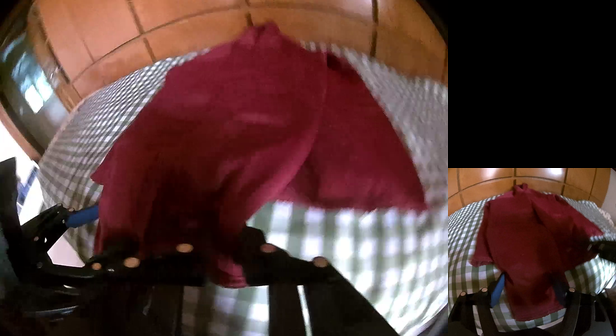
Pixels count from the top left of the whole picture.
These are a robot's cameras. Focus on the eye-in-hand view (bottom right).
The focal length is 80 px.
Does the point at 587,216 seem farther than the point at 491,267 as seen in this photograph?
Yes

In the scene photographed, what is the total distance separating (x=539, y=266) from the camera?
10.5 centimetres

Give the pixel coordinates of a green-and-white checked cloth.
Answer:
[451,248]

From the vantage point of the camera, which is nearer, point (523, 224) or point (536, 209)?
point (523, 224)

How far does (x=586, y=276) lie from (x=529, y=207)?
219 mm

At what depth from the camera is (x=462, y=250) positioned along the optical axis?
0.133m

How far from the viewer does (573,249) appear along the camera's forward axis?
0.430ft

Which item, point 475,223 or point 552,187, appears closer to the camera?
point 475,223

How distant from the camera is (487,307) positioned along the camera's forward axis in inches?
1.65

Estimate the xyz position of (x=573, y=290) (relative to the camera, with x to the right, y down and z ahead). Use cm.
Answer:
(4.1, 3.7, 6.4)

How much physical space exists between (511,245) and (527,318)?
107 mm

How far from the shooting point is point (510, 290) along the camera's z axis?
0.305 ft

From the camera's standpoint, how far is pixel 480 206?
28.8 cm

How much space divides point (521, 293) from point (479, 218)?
0.269m

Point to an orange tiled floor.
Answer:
[489,183]

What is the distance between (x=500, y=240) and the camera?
4.92 inches

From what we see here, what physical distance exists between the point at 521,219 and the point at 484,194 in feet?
1.513

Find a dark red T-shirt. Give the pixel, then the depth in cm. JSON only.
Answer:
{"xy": [528, 235], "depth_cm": 13.5}

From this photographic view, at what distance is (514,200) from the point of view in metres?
0.239

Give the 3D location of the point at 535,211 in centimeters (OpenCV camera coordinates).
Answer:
(1.0, -10.5, 18.6)
